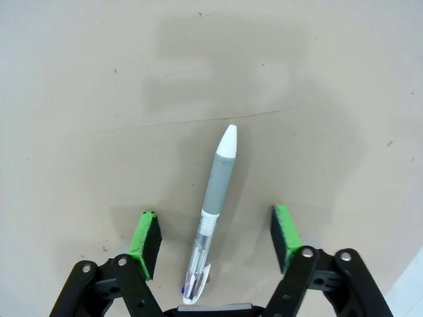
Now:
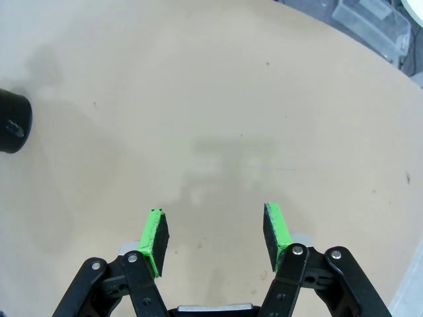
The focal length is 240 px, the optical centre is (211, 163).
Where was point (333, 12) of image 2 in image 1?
out of view
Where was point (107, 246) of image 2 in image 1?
[22, 253]
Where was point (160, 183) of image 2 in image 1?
[32, 176]
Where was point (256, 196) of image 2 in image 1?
[170, 177]
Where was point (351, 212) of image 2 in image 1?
[352, 182]
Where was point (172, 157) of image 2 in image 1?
[32, 137]
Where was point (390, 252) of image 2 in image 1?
[404, 227]
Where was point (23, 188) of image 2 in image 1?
out of view
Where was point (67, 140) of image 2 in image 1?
out of view
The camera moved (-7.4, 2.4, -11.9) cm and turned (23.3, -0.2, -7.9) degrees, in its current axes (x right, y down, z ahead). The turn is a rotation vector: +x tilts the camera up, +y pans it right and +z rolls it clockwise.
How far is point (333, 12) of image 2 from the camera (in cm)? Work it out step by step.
Same point in image 1: out of view, so can't triangulate
Depth by eye ~ 99.6 cm
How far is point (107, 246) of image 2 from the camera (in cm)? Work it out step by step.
Same point in image 1: (22, 253)
Lens distortion: too large to triangulate
Depth by eye ~ 24.0 cm
